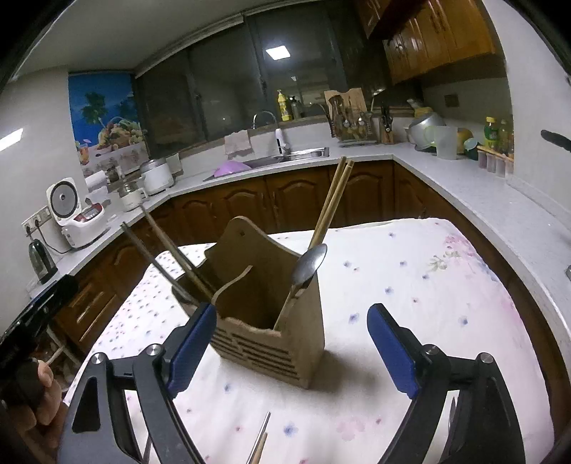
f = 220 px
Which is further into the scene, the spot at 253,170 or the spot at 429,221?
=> the spot at 253,170
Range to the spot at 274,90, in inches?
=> 58.2 inches
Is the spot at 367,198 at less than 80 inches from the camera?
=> yes
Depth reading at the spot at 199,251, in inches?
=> 21.9 inches
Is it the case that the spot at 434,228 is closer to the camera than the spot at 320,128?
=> yes
